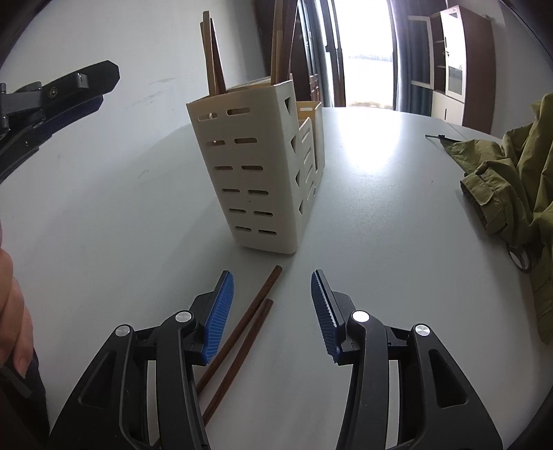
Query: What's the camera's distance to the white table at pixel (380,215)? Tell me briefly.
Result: The distance between the lens and the white table at pixel (380,215) is 250mm.
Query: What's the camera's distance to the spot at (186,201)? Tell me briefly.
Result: The distance between the lens and the spot at (186,201) is 347mm.
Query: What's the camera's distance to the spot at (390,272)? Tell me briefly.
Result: The distance between the lens and the spot at (390,272) is 189mm.
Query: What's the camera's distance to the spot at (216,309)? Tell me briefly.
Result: The distance between the lens and the spot at (216,309) is 85mm.
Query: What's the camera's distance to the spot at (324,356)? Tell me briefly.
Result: The distance between the lens and the spot at (324,356) is 144mm.
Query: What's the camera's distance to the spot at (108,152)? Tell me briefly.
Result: The distance between the lens and the spot at (108,152) is 600mm.
